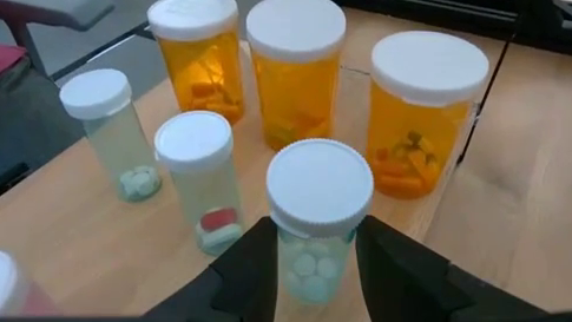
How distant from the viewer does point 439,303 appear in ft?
0.208

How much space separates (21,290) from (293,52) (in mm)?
126

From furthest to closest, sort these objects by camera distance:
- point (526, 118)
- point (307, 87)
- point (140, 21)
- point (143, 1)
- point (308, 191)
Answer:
point (143, 1)
point (140, 21)
point (526, 118)
point (307, 87)
point (308, 191)

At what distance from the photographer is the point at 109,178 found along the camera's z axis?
20.6 cm

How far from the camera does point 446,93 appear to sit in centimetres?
13.9

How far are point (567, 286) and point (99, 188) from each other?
0.826ft

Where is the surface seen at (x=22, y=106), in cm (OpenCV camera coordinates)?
(-39.9, -8.2, 58.1)

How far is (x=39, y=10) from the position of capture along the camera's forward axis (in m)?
0.622

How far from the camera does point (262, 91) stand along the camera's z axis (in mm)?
190

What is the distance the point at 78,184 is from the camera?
20.3 cm

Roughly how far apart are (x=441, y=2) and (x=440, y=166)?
298 millimetres

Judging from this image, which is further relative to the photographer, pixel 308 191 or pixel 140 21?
pixel 140 21

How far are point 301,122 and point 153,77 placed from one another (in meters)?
1.794

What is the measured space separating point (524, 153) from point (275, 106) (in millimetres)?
191

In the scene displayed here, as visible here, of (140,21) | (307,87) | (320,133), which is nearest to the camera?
(307,87)

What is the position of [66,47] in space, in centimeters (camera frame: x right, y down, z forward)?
(-115.7, -59.8, 202.5)

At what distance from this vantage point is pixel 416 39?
0.162m

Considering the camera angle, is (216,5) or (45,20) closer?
(216,5)

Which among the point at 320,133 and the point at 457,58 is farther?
the point at 320,133

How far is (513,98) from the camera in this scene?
31.2 centimetres

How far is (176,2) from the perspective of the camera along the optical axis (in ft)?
0.660

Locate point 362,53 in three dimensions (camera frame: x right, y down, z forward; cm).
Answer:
(7.6, -10.6, 37.6)

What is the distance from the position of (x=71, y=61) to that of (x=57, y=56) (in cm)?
13.2
